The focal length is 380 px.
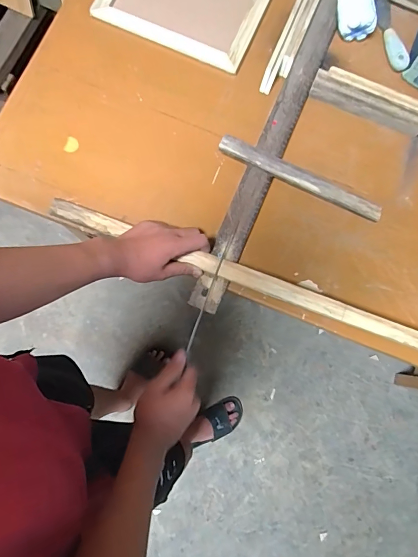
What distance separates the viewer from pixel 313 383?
1373 mm

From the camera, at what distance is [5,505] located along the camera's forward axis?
290mm

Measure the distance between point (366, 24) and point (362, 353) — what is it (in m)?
1.06

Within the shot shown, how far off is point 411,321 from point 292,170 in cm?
31.7

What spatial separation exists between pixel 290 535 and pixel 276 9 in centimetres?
149.7

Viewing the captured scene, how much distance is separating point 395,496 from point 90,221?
4.503 ft

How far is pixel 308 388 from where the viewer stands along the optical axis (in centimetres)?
137.3

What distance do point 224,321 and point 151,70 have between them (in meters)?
0.92

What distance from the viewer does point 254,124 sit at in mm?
660

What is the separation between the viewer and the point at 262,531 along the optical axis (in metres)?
1.29

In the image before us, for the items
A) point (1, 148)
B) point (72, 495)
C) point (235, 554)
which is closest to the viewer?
point (72, 495)

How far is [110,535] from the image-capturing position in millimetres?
434

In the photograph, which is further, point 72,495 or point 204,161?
point 204,161

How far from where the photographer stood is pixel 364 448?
52.34 inches

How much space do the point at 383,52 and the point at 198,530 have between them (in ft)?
4.72

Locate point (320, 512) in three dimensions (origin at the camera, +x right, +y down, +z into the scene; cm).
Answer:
(38.2, 80.2, 130.8)

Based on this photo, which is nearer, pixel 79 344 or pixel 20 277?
pixel 20 277

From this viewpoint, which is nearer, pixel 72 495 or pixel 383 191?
pixel 72 495

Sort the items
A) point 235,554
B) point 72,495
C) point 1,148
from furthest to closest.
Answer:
point 235,554
point 1,148
point 72,495

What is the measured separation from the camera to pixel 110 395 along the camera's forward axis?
1.15 meters

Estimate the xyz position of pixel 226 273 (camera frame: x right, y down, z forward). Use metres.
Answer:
(0.028, -0.009, 0.600)

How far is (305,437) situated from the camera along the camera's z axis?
1.34 metres

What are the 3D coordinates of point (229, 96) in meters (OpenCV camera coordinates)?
(0.037, -0.327, 0.671)
